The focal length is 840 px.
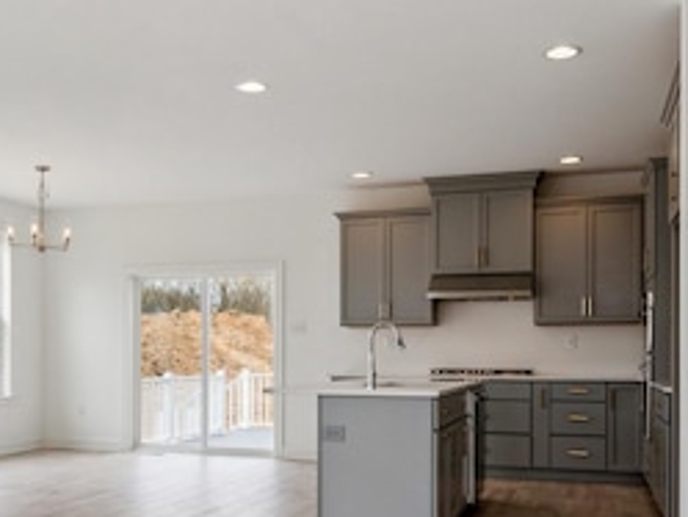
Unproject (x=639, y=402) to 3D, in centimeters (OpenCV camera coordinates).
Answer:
(234, 118, 685)

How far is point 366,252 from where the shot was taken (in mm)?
7837

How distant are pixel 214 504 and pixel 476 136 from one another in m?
3.20

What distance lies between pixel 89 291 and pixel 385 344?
3255 millimetres

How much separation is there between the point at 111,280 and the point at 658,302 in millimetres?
5535

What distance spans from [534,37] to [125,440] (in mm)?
6021

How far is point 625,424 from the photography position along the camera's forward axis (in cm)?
688

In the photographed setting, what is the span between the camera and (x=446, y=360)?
309 inches

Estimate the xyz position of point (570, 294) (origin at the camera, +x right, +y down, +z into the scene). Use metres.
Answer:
(1.88, 0.33, 7.26)

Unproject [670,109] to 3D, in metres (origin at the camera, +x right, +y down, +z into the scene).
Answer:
(1.78, -0.79, 4.97)

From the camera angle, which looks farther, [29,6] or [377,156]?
[377,156]

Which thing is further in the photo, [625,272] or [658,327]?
[625,272]

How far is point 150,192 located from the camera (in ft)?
26.7

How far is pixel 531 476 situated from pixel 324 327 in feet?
7.82

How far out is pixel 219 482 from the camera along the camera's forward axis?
6.57 metres

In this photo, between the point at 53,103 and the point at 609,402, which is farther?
the point at 609,402

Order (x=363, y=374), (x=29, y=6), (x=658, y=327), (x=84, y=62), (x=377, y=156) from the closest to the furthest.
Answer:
(x=29, y=6), (x=84, y=62), (x=658, y=327), (x=377, y=156), (x=363, y=374)

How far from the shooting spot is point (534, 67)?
4.83m

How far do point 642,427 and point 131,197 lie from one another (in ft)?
17.0

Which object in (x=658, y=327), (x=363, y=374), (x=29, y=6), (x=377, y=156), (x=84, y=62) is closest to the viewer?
(x=29, y=6)

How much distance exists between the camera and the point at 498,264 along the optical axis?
7311mm

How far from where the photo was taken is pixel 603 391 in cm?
697

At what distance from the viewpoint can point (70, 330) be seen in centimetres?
884
